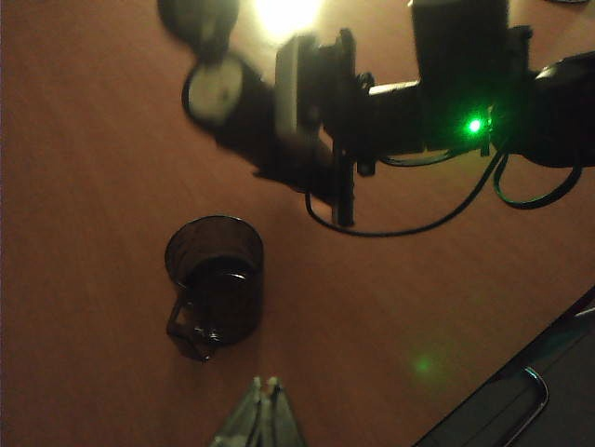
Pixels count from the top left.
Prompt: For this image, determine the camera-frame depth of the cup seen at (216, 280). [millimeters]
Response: 405

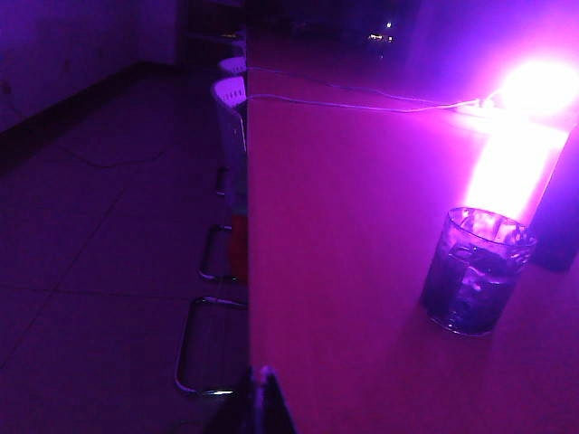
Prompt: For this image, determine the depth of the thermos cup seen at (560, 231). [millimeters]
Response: 517

